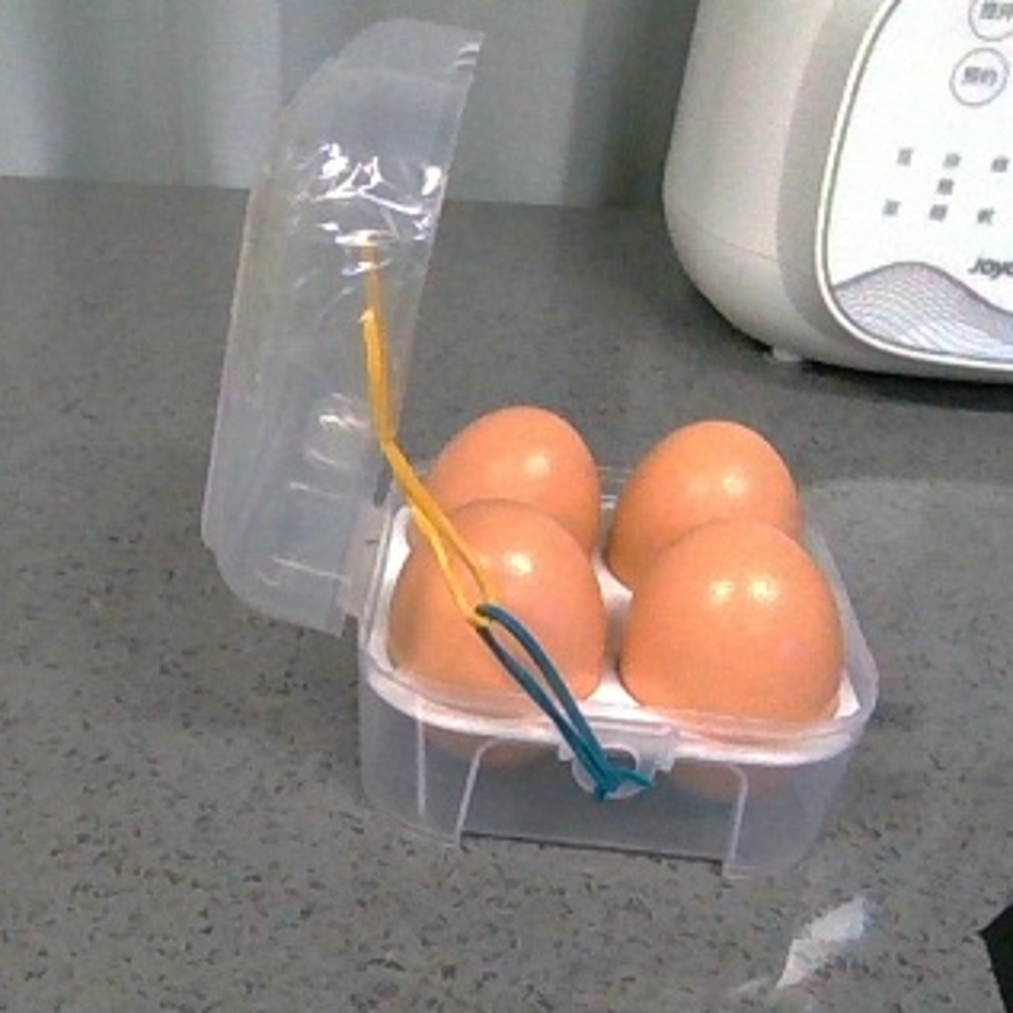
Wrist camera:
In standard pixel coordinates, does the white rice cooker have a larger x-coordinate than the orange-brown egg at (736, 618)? yes
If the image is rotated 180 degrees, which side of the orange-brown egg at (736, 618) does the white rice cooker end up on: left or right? left
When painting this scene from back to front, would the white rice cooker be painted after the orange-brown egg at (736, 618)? no
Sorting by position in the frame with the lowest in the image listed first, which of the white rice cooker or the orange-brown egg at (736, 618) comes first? the orange-brown egg
